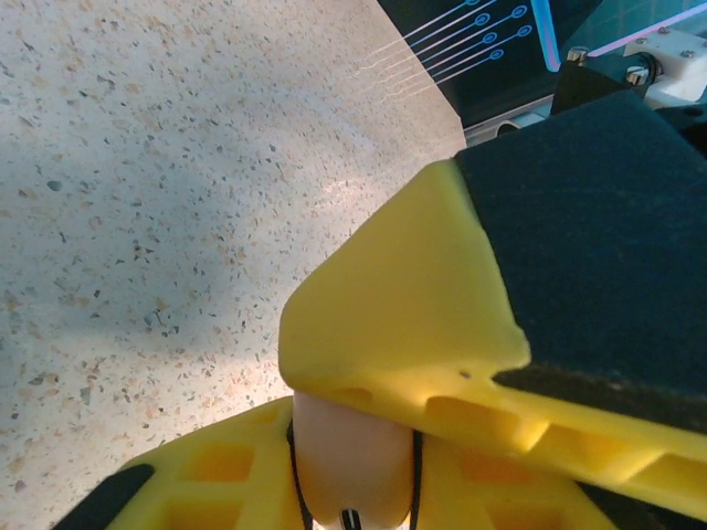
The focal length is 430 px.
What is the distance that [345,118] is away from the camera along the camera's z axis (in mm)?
299

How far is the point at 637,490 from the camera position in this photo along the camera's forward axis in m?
0.047

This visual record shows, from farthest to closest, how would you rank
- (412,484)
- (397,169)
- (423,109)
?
(423,109)
(397,169)
(412,484)

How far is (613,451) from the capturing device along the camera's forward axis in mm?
46

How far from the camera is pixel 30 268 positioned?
0.107 meters

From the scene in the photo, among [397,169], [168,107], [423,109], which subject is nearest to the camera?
[168,107]

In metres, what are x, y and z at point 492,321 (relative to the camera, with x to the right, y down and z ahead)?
(0.014, 0.006, 0.044)

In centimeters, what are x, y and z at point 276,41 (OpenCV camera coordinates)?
(-4.4, -12.7, 24.3)

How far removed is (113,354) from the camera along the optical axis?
0.120 m

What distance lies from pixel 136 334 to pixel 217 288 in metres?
0.037

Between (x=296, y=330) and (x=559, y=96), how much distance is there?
0.365 feet

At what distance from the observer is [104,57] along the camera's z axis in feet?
0.463

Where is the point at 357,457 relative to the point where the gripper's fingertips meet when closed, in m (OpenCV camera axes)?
(-0.001, -0.006, -0.029)

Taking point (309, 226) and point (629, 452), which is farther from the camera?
point (309, 226)

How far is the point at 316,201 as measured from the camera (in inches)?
9.34

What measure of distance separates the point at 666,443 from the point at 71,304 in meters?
0.128

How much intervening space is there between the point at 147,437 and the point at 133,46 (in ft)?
0.436

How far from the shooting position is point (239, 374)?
0.158 metres

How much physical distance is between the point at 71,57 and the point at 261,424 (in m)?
0.128

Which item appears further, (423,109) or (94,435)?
(423,109)

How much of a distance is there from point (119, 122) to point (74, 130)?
1.7cm

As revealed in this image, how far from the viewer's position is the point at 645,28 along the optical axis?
0.553 metres

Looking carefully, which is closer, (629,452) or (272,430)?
(629,452)

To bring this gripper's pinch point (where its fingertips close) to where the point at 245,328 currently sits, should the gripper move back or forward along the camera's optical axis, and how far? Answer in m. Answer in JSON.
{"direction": "forward", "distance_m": 0.073}

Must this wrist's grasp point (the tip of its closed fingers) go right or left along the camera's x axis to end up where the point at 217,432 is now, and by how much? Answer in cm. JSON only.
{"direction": "left", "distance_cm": 2.5}

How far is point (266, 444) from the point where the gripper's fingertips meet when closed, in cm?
2.7

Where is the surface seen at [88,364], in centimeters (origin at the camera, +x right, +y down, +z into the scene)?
(-7.0, 2.7, 11.3)
